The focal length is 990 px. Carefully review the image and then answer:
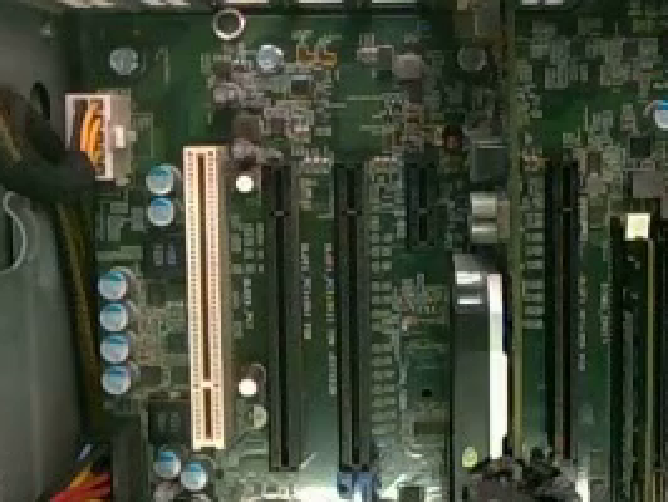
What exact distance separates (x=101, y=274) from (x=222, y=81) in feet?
0.21

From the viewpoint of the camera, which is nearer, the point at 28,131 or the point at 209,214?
the point at 28,131

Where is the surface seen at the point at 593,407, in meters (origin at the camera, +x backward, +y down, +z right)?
(-0.291, 0.047, 0.078)

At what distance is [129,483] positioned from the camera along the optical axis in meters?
0.29

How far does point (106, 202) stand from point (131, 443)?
69mm

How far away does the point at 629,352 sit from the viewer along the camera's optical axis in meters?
0.29

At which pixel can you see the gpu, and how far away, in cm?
(480, 342), 22.4 cm

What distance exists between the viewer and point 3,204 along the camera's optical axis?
0.26 meters

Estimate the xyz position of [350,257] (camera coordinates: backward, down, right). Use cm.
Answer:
(-28.7, 0.2, 0.5)

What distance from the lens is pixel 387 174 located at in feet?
0.95

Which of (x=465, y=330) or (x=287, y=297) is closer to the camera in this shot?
(x=465, y=330)

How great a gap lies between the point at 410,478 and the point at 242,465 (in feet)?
0.16

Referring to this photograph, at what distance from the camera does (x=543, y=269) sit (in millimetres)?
287

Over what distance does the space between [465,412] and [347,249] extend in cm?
7.6

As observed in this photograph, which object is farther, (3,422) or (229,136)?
(229,136)

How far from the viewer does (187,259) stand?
29.2 cm

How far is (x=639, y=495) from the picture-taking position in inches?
11.48

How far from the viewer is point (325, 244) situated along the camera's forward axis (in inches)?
11.55
